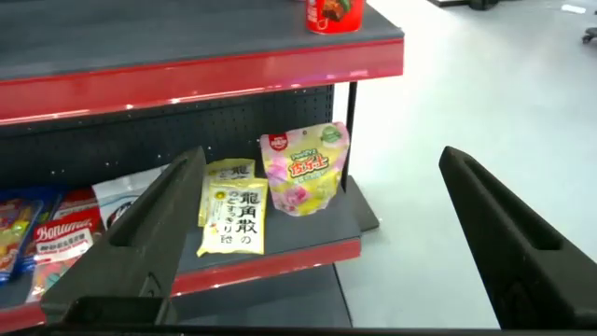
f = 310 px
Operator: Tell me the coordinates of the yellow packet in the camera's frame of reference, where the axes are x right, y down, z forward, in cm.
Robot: (-13.9, 9.9, 65.1)
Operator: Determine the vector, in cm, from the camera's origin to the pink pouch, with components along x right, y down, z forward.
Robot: (0.7, 0.1, 60.2)
